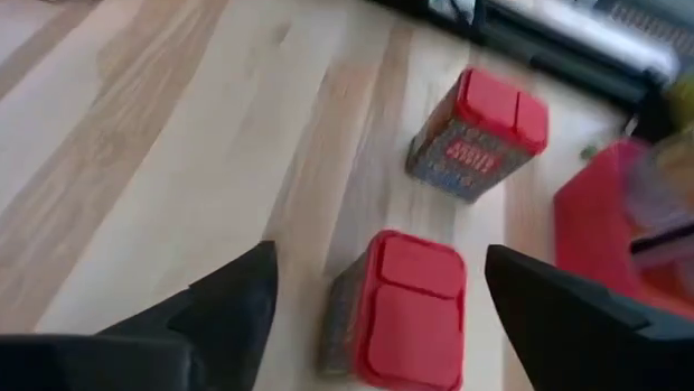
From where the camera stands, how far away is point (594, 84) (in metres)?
0.41

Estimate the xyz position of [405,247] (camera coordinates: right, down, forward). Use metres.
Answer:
(0.027, 0.024, 0.166)

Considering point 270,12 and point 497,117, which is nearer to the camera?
point 497,117

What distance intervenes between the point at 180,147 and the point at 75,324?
12.5 cm

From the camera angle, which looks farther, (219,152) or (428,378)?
(219,152)

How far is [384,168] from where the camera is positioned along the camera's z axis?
0.30 m

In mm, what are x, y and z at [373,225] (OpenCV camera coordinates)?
(20, 23, 271)

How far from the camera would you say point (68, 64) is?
0.27m

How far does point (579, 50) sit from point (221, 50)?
0.42m

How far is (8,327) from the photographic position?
7.24 inches

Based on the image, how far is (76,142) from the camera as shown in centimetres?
24.0

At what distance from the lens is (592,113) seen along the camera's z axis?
0.42 metres

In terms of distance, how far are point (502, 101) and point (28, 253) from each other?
29.8cm

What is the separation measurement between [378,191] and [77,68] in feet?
0.79

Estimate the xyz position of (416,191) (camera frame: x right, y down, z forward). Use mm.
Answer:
(58, -4, 299)

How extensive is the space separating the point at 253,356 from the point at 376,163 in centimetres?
23.0

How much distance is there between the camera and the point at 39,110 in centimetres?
24.3

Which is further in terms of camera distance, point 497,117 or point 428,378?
point 497,117

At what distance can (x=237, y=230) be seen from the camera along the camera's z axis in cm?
24.0

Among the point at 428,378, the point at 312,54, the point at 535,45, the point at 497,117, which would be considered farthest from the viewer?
the point at 535,45

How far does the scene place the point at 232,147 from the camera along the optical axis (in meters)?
0.27

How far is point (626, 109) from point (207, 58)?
0.45 meters

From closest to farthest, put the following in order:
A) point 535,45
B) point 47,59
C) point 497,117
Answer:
point 497,117
point 47,59
point 535,45
